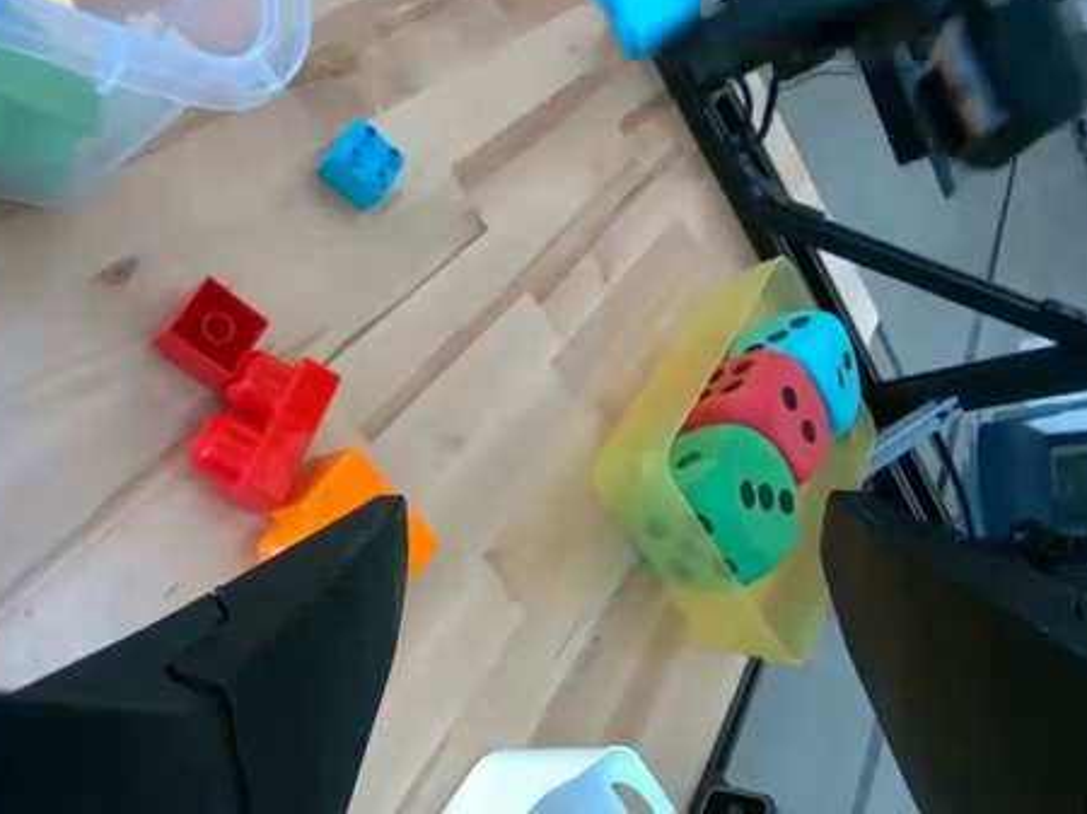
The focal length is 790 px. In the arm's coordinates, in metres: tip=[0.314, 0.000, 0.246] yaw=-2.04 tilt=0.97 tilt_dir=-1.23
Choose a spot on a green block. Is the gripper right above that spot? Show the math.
Green block: at (730, 472)
Where the gripper would land: (86, 585)
Offset right in the image ~ 0.321 m
Offset up in the image ~ 0.073 m
Image right, in the arm's axes = (cos(yaw), sin(yaw)) = (cos(-2.04), sin(-2.04)) = (-0.452, -0.892)
Image up, in the arm's axes = (-sin(yaw), cos(yaw)) = (0.892, -0.452)
Move = offset right * image right + offset up * image up = 0.321 * (-0.452, -0.892) + 0.073 * (0.892, -0.452) = (-0.080, -0.319) m
Goal = tip + move = (0.314, 0.000) + (-0.080, -0.319) = (0.234, -0.319) m
Length of the move = sqrt((-0.080)**2 + (-0.319)**2) = 0.329 m
Lined up (within 0.02 m)? 0.329 >= 0.02, so no
